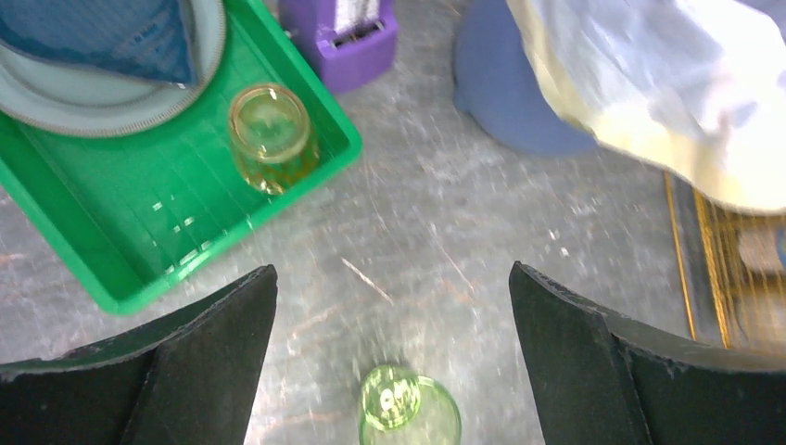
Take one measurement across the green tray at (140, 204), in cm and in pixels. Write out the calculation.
True span: about 24.5 cm
Edge pixels: (40, 232), (298, 54)
Span in the image = sqrt((298 - 40)^2 + (232 - 54)^2) = 313 px
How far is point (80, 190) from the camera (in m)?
0.354
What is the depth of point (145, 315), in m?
0.359
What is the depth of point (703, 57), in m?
0.193
